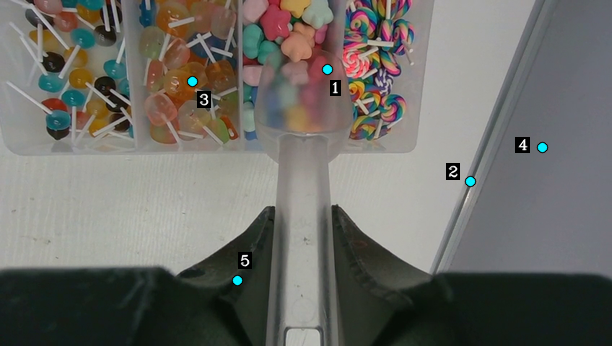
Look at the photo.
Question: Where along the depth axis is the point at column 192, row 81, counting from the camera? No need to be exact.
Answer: Around 228 millimeters.

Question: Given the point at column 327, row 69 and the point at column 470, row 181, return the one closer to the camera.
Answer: Pretty sure it's the point at column 327, row 69.

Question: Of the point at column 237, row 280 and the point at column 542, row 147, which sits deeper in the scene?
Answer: My answer is the point at column 542, row 147.

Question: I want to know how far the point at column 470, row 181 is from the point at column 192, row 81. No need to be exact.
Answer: Approximately 319 millimeters.

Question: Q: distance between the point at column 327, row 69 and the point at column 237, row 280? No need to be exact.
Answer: Around 141 millimeters, point to point.

